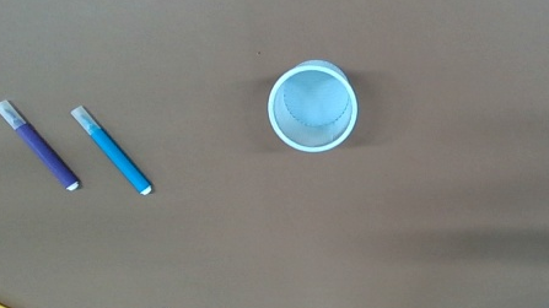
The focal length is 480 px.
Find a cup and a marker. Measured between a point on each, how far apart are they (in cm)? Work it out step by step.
Cup: pixel (313, 107), depth: about 57.1 cm
Marker: pixel (14, 118), depth: about 57.4 cm
Gap across the image: about 36.6 cm
Depth gap = 57.4 - 57.1 = 0.3 cm
Total distance = sqrt(gap across the image^2 + depth gap^2) = sqrt(36.6^2 + 0.3^2) = 36.6 cm
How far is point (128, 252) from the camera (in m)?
0.632
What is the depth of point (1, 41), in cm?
55.5
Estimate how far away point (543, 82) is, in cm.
57.1
